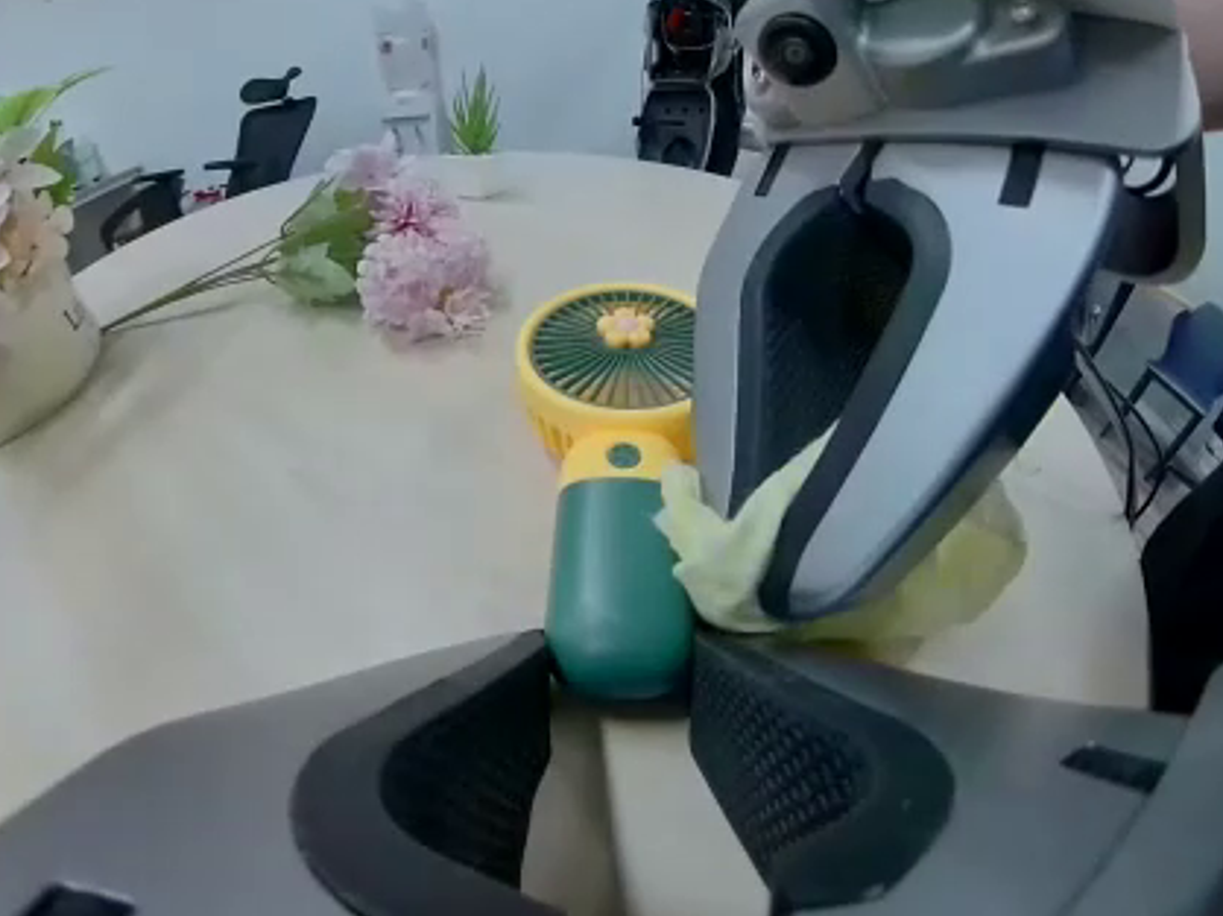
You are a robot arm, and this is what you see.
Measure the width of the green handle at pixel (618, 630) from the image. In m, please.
0.027 m wide.
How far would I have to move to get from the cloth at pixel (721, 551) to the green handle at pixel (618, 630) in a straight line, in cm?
I get 3.4 cm.
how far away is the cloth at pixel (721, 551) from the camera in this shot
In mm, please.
Looks like 102 mm.
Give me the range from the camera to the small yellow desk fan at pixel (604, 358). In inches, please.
Roughly 5.2 in from the viewpoint.
